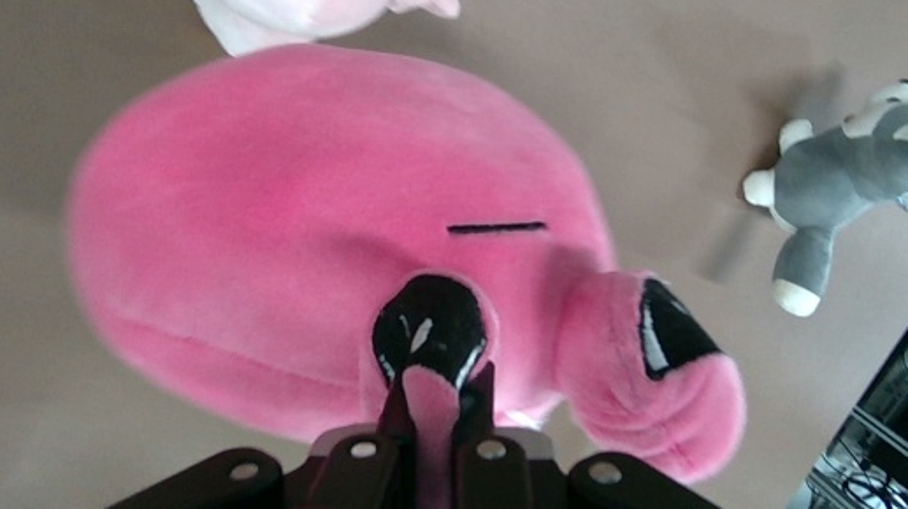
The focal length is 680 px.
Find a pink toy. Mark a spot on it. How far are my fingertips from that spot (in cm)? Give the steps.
Where the fingertips would meet: pixel (444, 426), depth: about 16.4 cm
Pink toy: pixel (276, 213), depth: about 18.5 cm
Forward = object depth - fingertip depth = 18.5 - 16.4 = 2.1 cm
Right of the fingertips: about -4.7 cm
Down from the fingertips: about -5.0 cm
Distance = sqrt(forward^2 + right^2 + down^2) = sqrt(2.1^2 + (-4.7)^2 + (-5.0)^2) = 7.2 cm
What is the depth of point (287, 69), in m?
0.205
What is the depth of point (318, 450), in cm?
12.8
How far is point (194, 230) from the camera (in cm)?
18.3
